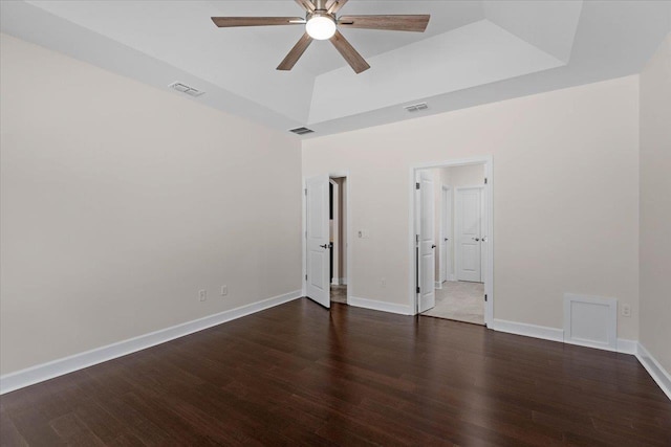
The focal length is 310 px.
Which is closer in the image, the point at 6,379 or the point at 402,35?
the point at 6,379

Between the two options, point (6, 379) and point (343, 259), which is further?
point (343, 259)

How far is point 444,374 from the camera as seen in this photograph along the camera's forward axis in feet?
9.09

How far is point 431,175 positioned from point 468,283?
10.4 ft

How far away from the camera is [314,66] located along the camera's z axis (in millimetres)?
3951

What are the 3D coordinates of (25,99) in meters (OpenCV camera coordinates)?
(-2.66, -1.06, 2.63)

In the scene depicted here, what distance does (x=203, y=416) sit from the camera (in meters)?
2.20

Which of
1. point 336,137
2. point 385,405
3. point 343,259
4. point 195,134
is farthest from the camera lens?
point 343,259

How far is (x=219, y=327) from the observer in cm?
405

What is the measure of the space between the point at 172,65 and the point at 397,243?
3550mm

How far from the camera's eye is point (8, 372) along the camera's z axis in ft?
8.31

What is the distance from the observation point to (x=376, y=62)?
3764 mm

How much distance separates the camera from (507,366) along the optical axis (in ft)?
9.52

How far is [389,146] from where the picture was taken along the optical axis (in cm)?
470

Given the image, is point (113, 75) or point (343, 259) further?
point (343, 259)

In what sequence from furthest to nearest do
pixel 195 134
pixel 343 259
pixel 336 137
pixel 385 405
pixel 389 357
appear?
pixel 343 259 → pixel 336 137 → pixel 195 134 → pixel 389 357 → pixel 385 405

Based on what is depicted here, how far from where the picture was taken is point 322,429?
2.04m

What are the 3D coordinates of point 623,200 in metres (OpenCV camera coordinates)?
(3.01, -0.24, 3.20)

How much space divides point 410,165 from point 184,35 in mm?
3153

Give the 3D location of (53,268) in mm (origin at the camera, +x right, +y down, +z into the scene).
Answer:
(-2564, 411, 2787)

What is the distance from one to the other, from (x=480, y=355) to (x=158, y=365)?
127 inches

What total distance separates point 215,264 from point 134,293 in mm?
1013

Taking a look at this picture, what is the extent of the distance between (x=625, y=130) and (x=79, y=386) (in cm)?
574
